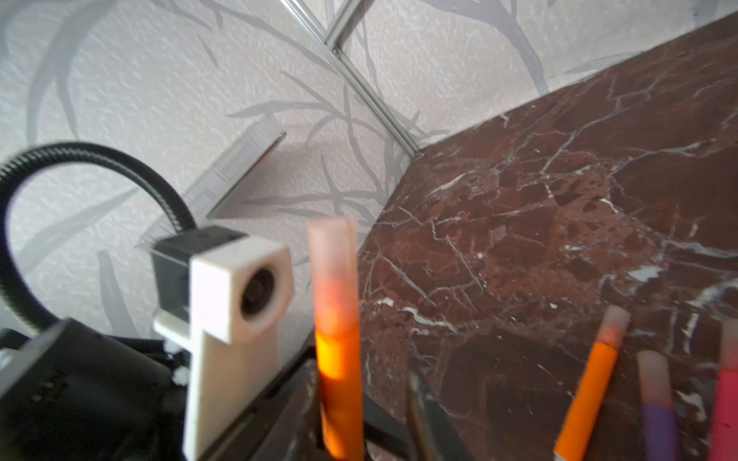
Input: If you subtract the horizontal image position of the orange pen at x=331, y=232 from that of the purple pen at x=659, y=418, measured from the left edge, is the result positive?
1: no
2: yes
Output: 2
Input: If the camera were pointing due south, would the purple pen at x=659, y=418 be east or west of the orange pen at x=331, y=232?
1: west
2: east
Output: 1
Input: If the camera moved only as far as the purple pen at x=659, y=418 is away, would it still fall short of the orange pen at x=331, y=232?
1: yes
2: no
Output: 2
